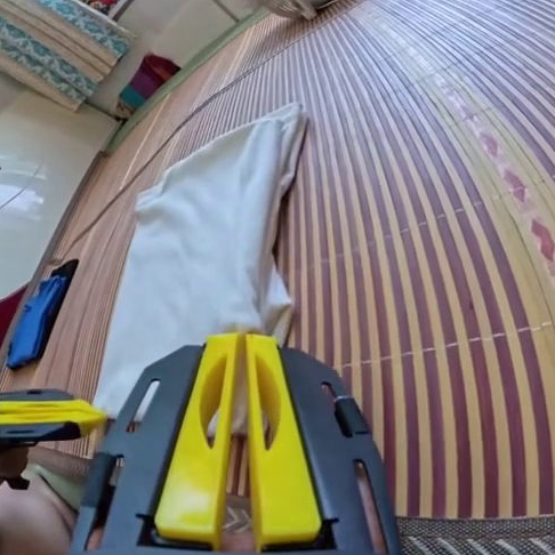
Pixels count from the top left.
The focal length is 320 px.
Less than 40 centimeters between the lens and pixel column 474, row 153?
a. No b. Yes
b
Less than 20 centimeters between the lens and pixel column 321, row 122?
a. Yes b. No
b
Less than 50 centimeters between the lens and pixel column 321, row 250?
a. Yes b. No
a
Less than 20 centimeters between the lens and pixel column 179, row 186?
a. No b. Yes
a
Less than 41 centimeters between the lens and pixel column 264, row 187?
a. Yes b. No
a
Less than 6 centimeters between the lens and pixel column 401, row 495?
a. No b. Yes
a
